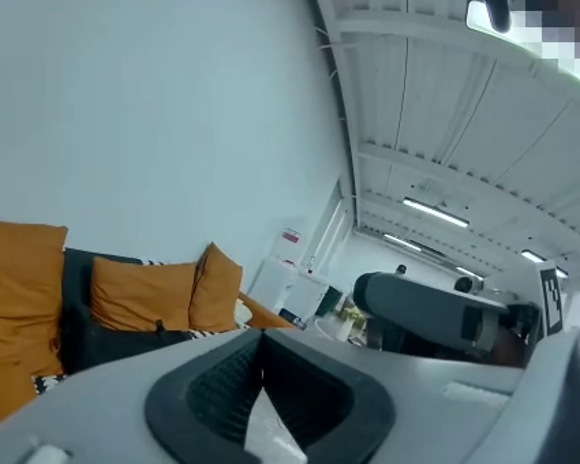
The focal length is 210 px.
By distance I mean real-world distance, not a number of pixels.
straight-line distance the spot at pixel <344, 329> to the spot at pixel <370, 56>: 2.58m
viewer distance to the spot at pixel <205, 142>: 0.95m
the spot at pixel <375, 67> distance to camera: 1.66m
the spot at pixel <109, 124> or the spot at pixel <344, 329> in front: The spot at pixel <109, 124>
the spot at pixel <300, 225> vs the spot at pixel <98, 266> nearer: The spot at pixel <98, 266>
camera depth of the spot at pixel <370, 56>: 1.55m
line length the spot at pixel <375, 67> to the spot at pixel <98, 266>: 2.57m
